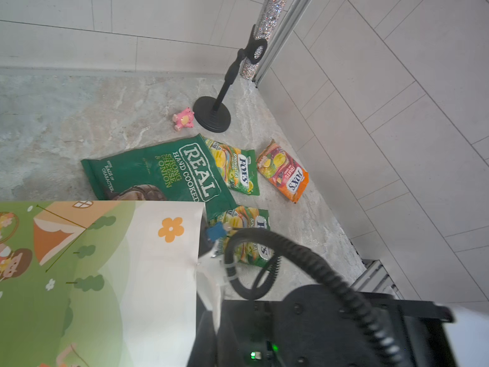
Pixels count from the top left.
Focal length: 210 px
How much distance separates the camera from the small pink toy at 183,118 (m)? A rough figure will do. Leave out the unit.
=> 0.53
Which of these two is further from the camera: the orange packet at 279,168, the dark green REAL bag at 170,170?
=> orange packet
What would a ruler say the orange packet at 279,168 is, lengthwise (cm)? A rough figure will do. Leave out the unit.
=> 16
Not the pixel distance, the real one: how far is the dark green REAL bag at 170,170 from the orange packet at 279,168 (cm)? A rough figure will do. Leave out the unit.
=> 30
